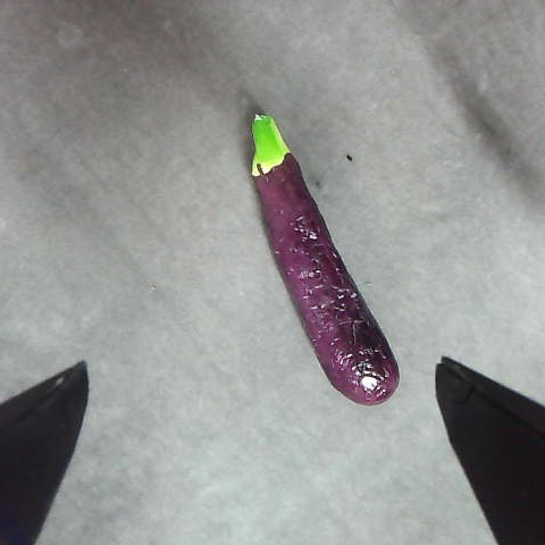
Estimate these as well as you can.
* **fingertip approach distance the eggplant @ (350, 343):** 13.6 centimetres
* **required lateral move for the eggplant:** Right
